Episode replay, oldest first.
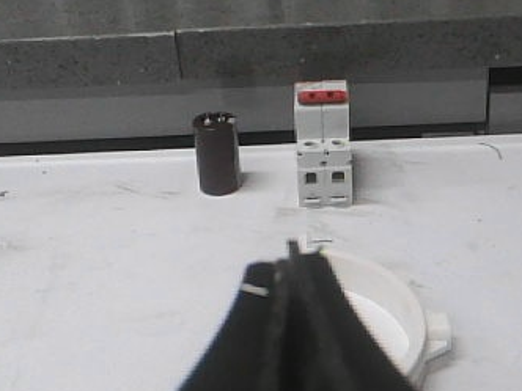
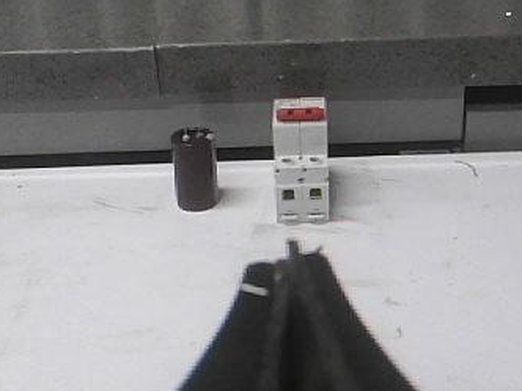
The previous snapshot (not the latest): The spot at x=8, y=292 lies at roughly 45.9 cm from the camera.
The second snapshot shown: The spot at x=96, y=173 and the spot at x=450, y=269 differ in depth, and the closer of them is the spot at x=450, y=269.
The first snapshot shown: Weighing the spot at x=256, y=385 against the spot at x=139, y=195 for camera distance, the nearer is the spot at x=256, y=385.
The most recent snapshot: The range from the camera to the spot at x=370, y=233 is 50.0 cm.
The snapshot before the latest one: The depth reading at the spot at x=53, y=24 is 59.2 cm.
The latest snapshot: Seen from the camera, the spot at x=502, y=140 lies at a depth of 59.0 cm.
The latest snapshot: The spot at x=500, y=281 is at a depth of 44.8 cm.
